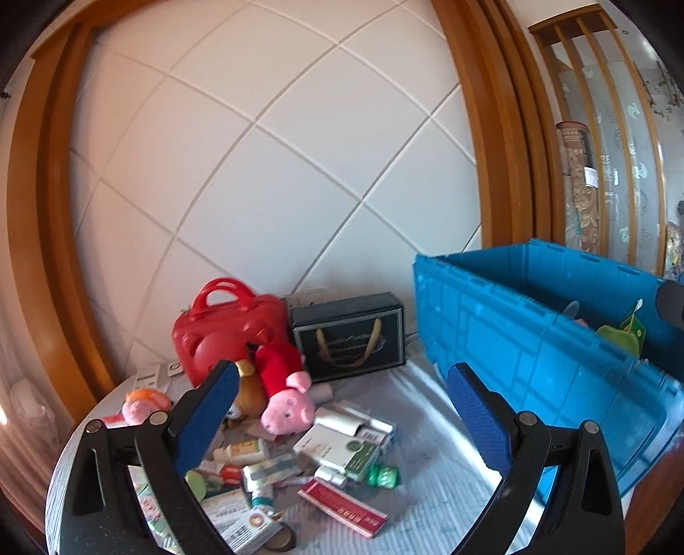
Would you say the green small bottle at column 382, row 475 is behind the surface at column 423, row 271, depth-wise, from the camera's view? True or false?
false
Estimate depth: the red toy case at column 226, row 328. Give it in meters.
That's 0.545 meters.
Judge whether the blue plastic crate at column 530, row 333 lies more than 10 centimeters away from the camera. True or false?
true
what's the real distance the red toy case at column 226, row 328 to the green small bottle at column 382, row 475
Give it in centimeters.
~43.6 centimeters
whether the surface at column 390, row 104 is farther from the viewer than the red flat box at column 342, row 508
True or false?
true
